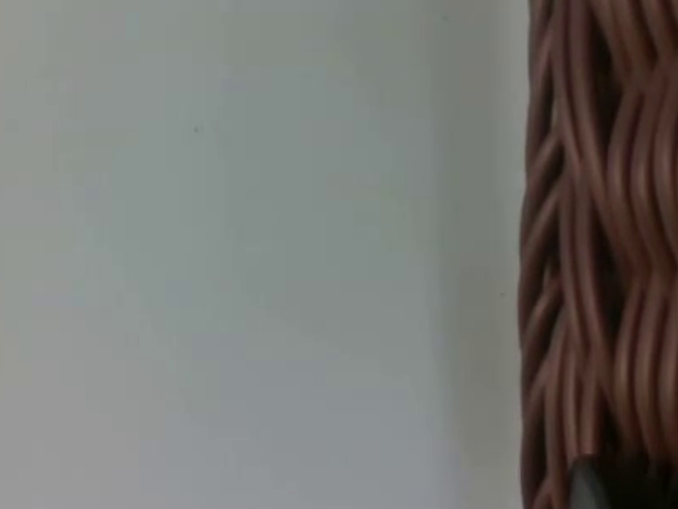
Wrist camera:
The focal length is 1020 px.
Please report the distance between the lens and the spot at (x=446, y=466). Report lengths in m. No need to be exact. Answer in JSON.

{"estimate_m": 0.34}

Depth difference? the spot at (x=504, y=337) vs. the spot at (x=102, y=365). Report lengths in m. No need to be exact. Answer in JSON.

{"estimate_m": 0.06}

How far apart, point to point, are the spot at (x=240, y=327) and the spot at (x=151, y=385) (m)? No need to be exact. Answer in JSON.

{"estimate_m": 0.03}

